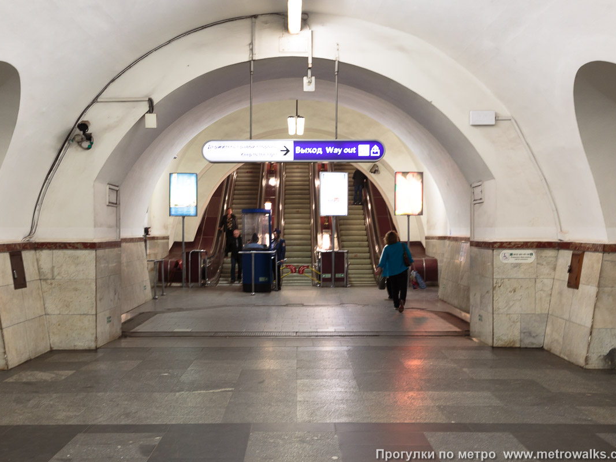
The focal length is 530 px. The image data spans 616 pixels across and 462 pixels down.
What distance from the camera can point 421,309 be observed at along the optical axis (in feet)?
30.1

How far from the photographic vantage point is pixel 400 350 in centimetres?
620

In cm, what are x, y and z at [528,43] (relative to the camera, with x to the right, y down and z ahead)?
(212, -181, 513)

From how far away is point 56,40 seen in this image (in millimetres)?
4945

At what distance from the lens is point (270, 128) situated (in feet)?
48.1

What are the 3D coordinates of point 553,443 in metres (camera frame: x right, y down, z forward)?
(1.60, 1.39, 3.49)

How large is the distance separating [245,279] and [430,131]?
19.1ft

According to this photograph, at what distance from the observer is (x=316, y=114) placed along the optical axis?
1433 cm

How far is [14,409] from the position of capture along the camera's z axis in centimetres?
412

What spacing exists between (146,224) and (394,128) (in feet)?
22.4

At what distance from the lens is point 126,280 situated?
9.15 metres

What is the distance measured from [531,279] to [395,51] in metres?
3.22

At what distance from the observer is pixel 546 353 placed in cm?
618

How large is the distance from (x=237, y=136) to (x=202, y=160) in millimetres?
1159

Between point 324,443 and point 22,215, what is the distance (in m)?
4.58

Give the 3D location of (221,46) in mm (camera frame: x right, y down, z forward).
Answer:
(-1070, -2277, 6484)

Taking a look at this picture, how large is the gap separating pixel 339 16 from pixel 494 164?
261 cm

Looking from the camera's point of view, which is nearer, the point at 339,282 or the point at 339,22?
the point at 339,22

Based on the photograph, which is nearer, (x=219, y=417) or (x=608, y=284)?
(x=219, y=417)

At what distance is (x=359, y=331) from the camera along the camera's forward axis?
717 cm

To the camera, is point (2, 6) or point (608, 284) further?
point (608, 284)

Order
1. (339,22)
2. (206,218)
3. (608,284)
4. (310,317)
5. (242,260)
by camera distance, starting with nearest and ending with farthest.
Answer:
(608,284) < (339,22) < (310,317) < (242,260) < (206,218)

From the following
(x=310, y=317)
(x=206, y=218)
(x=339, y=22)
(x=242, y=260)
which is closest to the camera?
(x=339, y=22)
